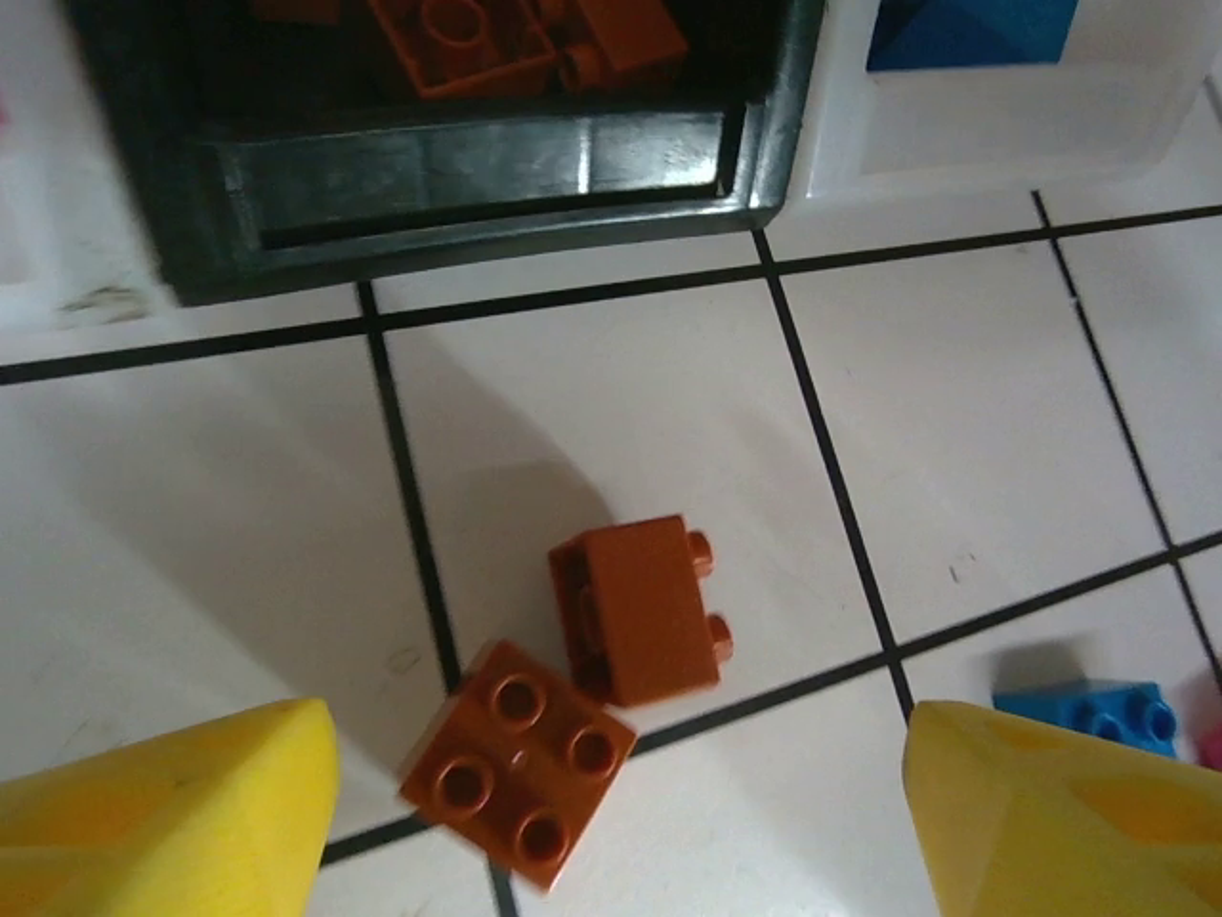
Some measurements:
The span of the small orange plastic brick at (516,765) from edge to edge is 3.2 cm.
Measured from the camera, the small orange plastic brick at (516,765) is 13.1 cm away.
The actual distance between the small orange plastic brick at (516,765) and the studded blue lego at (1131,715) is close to 14.1 cm.
